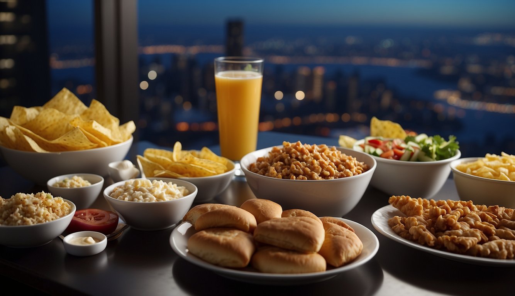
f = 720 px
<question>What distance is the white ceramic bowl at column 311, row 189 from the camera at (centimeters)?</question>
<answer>approx. 102.4 cm</answer>
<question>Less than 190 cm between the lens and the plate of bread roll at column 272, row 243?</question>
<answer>yes</answer>
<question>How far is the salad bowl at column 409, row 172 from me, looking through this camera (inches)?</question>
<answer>approx. 44.8 in</answer>
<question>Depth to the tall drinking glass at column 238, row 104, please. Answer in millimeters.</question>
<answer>approx. 1305 mm</answer>
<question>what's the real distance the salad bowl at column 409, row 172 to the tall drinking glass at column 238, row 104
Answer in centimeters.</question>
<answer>approx. 34.1 cm</answer>
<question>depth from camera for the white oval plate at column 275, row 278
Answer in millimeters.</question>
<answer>approx. 834 mm</answer>
